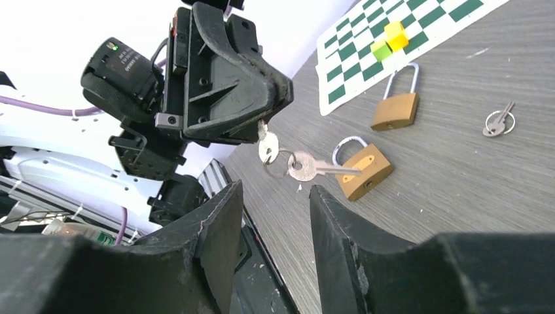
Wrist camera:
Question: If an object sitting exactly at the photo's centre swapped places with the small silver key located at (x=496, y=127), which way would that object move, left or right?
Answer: Right

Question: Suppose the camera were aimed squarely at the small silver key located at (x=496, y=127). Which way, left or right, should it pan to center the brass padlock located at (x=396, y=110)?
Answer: Left

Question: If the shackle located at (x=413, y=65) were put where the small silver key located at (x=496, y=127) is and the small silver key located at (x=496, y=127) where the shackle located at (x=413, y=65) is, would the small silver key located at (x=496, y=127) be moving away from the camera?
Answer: Yes

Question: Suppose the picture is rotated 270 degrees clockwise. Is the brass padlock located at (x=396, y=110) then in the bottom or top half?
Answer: Top

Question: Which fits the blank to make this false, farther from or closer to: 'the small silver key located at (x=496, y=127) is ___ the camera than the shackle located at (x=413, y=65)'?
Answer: Farther from

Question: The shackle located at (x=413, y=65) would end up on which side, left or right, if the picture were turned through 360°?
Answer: Right

